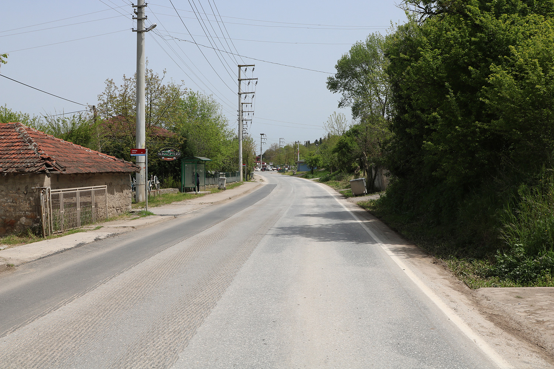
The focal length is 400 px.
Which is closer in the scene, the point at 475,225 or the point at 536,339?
the point at 536,339

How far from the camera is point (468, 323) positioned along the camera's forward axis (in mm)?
4754

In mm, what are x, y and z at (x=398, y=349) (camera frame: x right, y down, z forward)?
(1212, 1647, 3980)

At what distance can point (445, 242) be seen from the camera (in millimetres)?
9492

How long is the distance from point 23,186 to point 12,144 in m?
2.38

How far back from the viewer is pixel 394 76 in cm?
1538

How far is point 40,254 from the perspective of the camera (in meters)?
9.02

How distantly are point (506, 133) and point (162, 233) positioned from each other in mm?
9619

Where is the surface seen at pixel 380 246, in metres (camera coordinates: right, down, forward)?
(2.53, 1.51, 9.75)

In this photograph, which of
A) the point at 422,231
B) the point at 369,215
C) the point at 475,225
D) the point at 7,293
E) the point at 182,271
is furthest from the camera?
the point at 369,215

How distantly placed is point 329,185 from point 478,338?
45466 mm

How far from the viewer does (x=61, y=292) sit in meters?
6.08

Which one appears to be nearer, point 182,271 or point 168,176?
point 182,271

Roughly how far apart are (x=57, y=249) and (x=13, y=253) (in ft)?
2.91

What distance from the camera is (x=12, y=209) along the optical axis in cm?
1198

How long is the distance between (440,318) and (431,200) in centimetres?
829

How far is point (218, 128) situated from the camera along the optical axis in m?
51.6

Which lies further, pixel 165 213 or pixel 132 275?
pixel 165 213

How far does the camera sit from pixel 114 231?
12.6m

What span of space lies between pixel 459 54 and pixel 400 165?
21.2ft

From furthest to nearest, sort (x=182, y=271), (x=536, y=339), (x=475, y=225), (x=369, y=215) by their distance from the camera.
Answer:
(x=369, y=215) → (x=475, y=225) → (x=182, y=271) → (x=536, y=339)

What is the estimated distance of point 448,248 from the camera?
895cm

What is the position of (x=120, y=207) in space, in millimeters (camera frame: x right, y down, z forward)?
(-6622, 991, 16875)
